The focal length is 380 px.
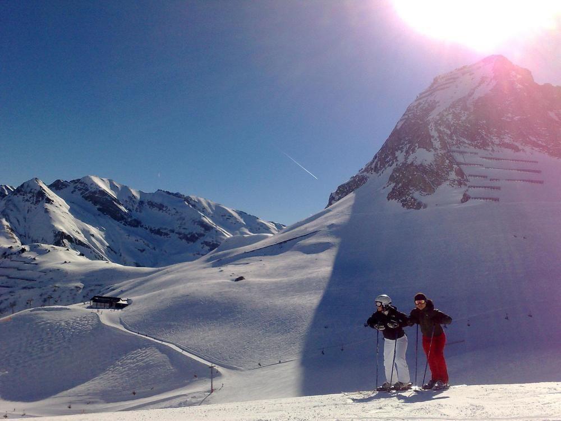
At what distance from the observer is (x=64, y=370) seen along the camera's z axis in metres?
35.8

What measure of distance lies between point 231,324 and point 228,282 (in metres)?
15.1

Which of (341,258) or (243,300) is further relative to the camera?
(341,258)

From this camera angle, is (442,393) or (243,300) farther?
(243,300)

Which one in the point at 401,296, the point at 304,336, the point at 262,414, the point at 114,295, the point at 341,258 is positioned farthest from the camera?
the point at 114,295

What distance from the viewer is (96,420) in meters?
9.86

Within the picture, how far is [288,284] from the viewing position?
51.9 m

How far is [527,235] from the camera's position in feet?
178

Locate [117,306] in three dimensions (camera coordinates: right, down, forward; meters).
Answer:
(-23.28, 13.74, 54.88)

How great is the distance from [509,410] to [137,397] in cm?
3021

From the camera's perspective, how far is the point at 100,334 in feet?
136

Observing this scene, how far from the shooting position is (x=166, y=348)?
122ft

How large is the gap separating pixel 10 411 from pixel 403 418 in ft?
113

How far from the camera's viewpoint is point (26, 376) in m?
35.2

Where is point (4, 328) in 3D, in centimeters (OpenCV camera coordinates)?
(-3176, 1360, 4425)

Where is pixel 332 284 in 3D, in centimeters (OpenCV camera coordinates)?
(664, 945, 4919)

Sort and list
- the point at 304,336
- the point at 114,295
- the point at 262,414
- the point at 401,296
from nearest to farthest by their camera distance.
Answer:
the point at 262,414 < the point at 304,336 < the point at 401,296 < the point at 114,295

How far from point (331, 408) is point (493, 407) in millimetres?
3464

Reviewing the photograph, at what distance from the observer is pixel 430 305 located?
11.3 meters

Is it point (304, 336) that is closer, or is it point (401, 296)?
point (304, 336)

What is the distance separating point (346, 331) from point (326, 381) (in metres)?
9.93

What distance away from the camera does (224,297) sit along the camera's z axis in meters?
49.2

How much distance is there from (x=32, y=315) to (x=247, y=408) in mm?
47374
